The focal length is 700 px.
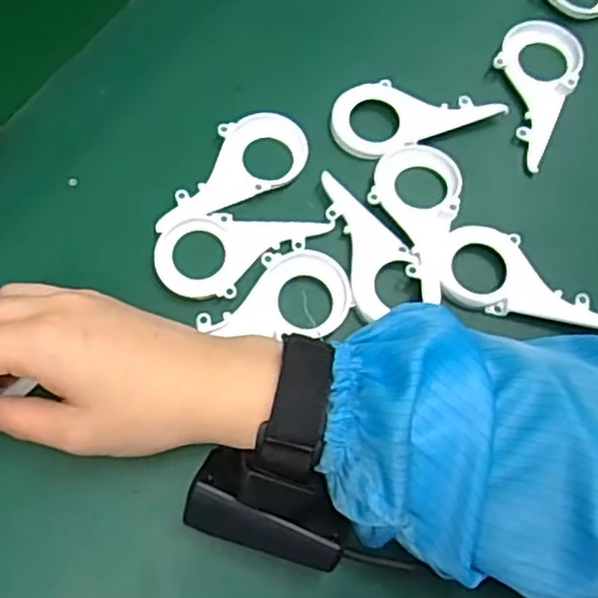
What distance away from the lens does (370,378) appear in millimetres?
296

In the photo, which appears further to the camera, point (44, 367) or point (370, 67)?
point (370, 67)

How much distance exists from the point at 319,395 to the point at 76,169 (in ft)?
0.638

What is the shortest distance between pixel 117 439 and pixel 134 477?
2.04 inches

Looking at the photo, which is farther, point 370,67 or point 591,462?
point 370,67

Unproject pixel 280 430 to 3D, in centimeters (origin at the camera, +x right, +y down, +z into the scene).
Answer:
(-0.8, 5.4, 28.9)

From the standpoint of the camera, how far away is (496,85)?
1.367 ft

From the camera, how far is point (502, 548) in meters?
0.294

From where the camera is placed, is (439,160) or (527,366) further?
(439,160)

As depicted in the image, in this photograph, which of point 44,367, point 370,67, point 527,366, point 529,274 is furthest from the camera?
point 370,67

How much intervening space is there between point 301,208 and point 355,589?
19.0cm

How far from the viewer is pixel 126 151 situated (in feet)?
1.270

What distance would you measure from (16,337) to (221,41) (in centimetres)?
22.2

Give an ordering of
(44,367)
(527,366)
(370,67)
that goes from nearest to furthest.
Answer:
1. (44,367)
2. (527,366)
3. (370,67)

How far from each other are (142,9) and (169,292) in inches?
7.09

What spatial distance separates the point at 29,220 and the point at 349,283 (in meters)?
0.174

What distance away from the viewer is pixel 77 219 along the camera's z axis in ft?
1.217

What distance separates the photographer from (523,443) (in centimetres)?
29.0

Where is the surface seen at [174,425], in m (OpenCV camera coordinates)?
(-0.053, 0.053, 0.293)

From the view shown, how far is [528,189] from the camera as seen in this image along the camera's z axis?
0.403 meters

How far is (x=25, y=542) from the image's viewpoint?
0.329 metres

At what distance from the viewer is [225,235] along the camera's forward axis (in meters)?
0.373

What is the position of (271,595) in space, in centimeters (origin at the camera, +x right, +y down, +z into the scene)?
(-1.3, 13.5, 32.2)
